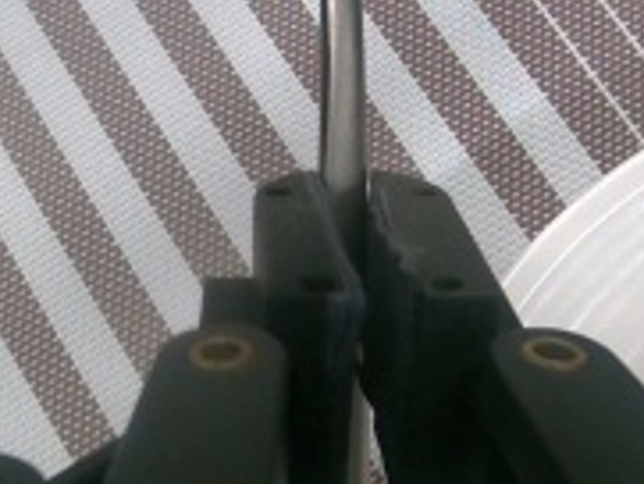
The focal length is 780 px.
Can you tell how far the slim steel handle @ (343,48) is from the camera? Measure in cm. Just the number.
11.9
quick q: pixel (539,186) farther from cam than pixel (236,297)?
yes
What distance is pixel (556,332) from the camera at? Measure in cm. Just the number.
8.4
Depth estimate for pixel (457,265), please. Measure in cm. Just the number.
8.9
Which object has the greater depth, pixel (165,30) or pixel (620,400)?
pixel (165,30)
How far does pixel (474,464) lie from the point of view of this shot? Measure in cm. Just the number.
8.4
